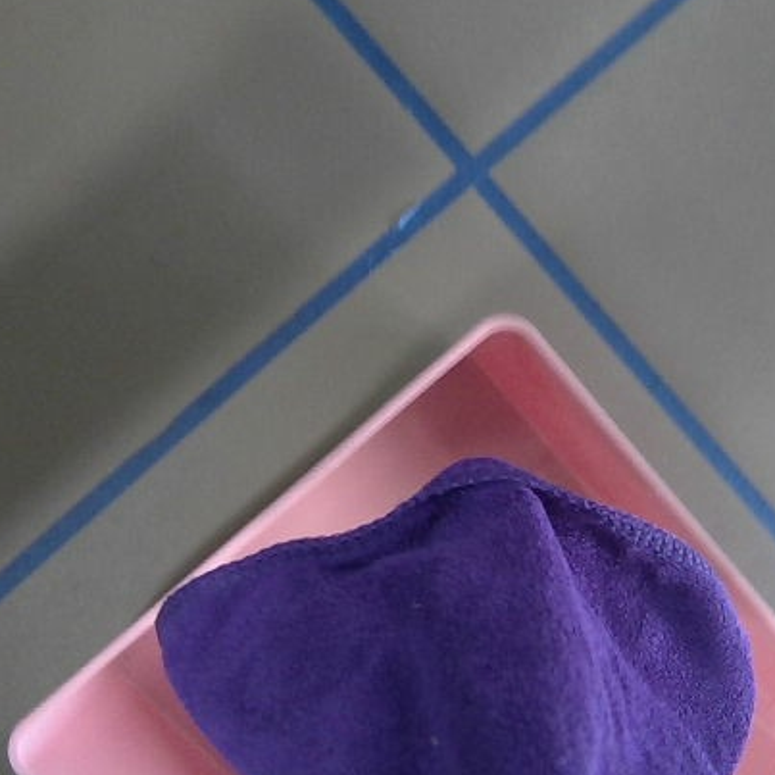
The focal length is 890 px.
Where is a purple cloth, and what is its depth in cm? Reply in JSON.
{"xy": [485, 735], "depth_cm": 16.4}
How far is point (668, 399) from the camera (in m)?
0.40
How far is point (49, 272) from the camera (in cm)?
37.5
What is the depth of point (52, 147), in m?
0.37
